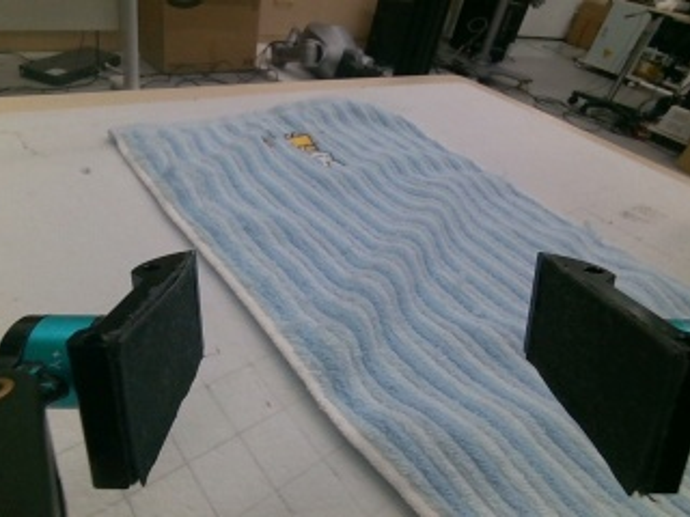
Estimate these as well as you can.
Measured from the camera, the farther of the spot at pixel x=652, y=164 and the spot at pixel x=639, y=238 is the spot at pixel x=652, y=164.
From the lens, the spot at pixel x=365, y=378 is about 8 inches away.
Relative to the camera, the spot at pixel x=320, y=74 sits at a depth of 95 inches.
